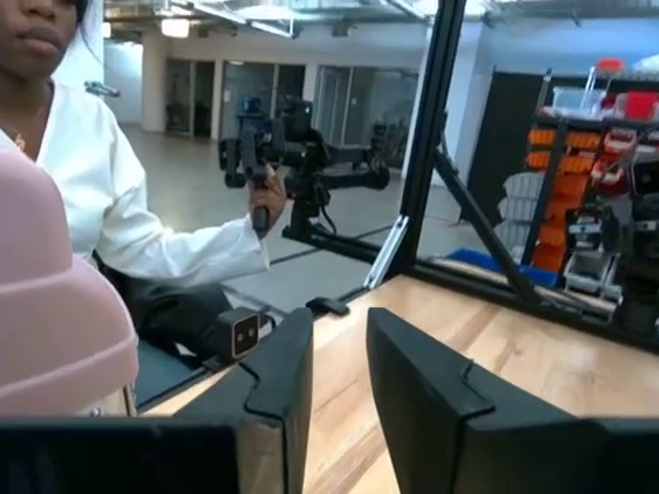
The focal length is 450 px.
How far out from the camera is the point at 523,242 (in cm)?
281.0

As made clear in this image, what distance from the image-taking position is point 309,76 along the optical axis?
16.314 ft

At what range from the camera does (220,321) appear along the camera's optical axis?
47.3 cm

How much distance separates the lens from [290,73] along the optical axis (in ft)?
16.280

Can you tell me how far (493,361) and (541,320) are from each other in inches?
7.60

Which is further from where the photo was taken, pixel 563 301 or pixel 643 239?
pixel 563 301

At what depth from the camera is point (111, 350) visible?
0.126 metres

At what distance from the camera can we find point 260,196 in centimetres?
76.3

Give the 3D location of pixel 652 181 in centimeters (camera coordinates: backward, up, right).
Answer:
(-53.5, 7.5, 36.9)

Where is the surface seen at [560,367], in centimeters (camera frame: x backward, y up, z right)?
(-57.7, -15.1, 28.9)

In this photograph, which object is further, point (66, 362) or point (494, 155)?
point (494, 155)

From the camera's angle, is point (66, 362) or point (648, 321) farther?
point (648, 321)

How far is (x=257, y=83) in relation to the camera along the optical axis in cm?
495.0

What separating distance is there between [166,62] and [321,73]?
5.766 feet

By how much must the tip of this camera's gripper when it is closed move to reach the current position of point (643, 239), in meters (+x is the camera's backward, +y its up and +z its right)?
(-0.415, 0.028, 0.350)

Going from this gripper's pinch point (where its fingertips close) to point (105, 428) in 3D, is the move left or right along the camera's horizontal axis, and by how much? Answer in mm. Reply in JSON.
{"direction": "left", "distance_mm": 19}

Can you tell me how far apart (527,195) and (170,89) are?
13.111ft

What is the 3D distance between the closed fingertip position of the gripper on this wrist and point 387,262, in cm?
68.1

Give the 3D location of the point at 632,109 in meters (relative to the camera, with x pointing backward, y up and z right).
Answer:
(-2.460, 0.731, 1.595)

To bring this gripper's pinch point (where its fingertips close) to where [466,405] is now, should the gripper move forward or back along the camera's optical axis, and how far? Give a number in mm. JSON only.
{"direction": "back", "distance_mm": 48}

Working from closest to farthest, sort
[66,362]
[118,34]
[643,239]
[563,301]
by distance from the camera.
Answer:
[66,362]
[643,239]
[563,301]
[118,34]

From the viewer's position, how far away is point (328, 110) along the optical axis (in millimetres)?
5034

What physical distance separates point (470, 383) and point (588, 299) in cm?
82.0

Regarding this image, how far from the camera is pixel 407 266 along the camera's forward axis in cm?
83.5

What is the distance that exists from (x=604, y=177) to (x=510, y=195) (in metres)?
0.548

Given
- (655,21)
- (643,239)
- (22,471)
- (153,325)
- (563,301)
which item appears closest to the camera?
(22,471)

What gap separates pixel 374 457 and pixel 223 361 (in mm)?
191
